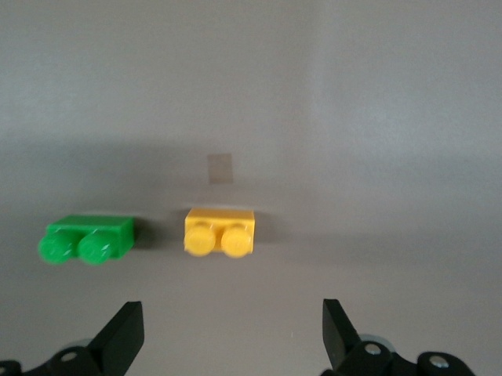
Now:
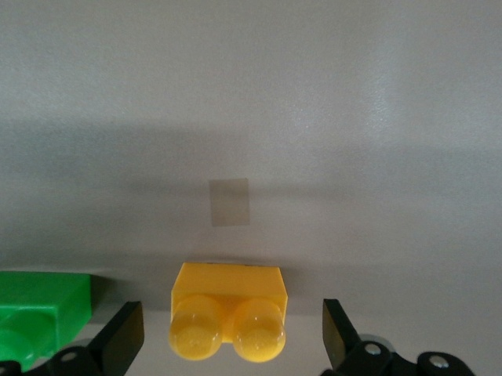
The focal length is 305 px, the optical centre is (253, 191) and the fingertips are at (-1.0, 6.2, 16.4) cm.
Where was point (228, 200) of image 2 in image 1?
[219, 167]
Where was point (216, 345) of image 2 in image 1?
[211, 246]
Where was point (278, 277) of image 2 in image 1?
[251, 214]
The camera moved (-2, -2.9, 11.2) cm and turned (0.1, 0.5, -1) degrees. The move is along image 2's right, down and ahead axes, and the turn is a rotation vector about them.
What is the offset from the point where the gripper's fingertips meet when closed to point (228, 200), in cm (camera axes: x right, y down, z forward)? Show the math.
Match in image 1: (219, 167)
Lens distortion: small
Corrected for the turn = (219, 167) rotated by (-0.1, -0.5, 1) degrees = (217, 167)
Parallax in y = 167 - 200 = -33 px
Pixels from centre = 167 - 191 = -24 px
Depth = (focal length * move down - pixels from centre * move ahead) / parallax = (305 * (-2.9) - (-24) * 11.2) / (-33) = (-884.5 - (-268.8)) / (-33) = -615.7 / (-33) = 18.7 cm
Right of the camera = (x - centre x) * depth / focal length = (228 - 253) * 18.7 / 305 = -1.5 cm
Down from the camera = (y - centre y) * depth / focal length = (200 - 191) * 18.7 / 305 = 0.6 cm
Offset = (right, down, depth) - fingertips = (-1.5, 0.6, 18.7) - (-1.0, 6.2, 16.4) = (-0.5, -5.6, 2.3) cm
Would the fingertips close on that exact spot? no
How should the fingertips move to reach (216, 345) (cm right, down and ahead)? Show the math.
Match in image 1: (211, 246)
Lens distortion: small
Corrected for the turn = (211, 246) rotated by (-0.1, -0.5, 1) degrees = (207, 246)
Parallax in y = 246 - 345 = -99 px
Pixels from centre = 246 - 191 = 55 px
Depth = (focal length * move down - pixels from centre * move ahead) / parallax = (305 * (-2.9) - 55 * 11.2) / (-99) = (-884.5 - 616) / (-99) = -1500.5 / (-99) = 15.2 cm
Right of the camera = (x - centre x) * depth / focal length = (216 - 253) * 15.2 / 305 = -1.8 cm
Down from the camera = (y - centre y) * depth / focal length = (345 - 191) * 15.2 / 305 = 7.7 cm
Offset = (right, down, depth) - fingertips = (-1.8, 7.7, 15.2) - (-1.0, 6.2, 16.4) = (-0.8, 1.5, -1.2) cm
Would the fingertips close on that exact spot? maybe
